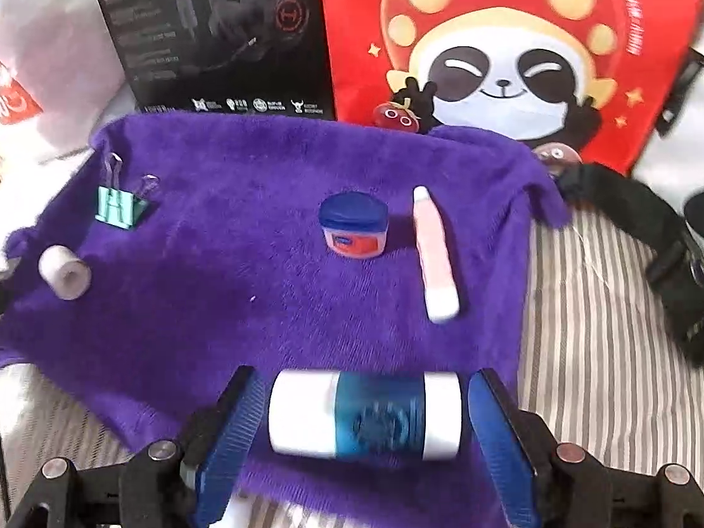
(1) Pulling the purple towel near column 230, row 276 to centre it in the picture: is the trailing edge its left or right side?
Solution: Left
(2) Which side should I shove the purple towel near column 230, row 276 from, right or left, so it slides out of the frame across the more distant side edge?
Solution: Left
